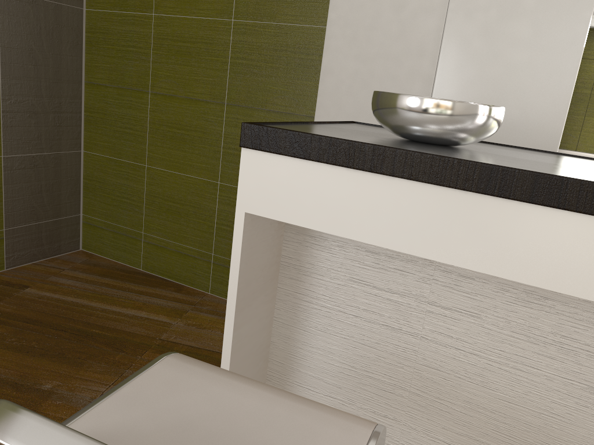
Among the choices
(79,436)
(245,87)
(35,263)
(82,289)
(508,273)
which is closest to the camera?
(79,436)

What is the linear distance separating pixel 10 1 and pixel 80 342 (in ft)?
5.81

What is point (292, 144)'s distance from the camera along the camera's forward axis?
3.47ft

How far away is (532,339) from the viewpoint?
111cm

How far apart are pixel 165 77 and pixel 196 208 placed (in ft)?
2.43

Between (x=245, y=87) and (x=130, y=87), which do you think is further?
(x=130, y=87)

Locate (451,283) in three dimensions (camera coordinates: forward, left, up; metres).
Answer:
(1.17, -0.35, -0.14)

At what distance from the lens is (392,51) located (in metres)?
2.26

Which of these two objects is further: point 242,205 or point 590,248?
point 242,205

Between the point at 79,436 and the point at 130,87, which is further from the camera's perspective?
the point at 130,87

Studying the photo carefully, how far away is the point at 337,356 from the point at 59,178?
244 centimetres

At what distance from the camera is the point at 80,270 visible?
121 inches

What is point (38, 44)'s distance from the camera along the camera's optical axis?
281cm

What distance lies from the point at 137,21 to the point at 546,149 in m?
2.21

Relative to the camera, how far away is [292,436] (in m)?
0.74

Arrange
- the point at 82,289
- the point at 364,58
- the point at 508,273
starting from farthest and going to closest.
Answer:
the point at 82,289 → the point at 364,58 → the point at 508,273

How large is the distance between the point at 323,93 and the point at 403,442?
5.38 ft

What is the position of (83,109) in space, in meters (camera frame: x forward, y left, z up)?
(3.18, 1.32, 0.70)

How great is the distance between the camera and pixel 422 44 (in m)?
2.20

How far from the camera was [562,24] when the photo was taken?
1957 mm

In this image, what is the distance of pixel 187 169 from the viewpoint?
289cm

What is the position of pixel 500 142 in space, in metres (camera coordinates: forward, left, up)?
(2.13, -0.84, 0.33)

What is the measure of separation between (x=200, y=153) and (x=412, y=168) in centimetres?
203
